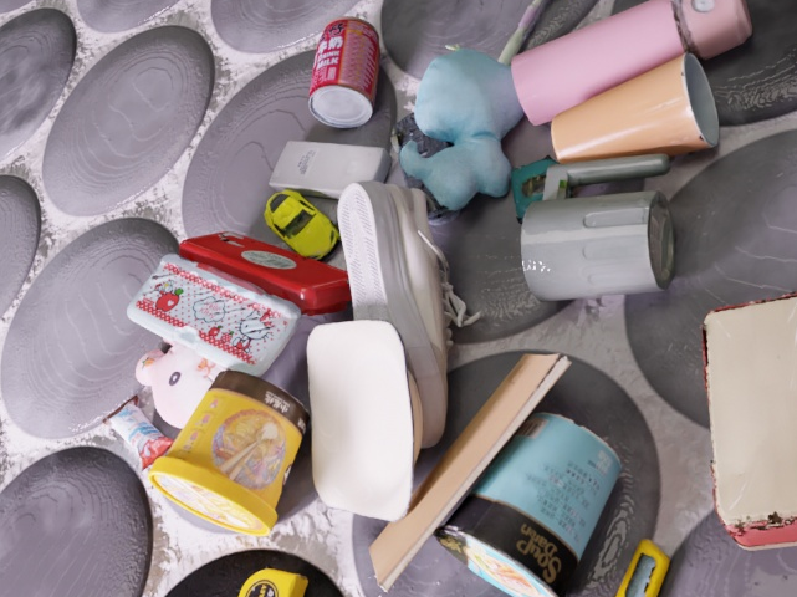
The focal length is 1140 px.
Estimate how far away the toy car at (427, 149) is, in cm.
107.6
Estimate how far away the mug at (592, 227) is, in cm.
92.0
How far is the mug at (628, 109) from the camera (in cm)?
95.3
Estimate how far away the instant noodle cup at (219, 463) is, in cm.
101.2
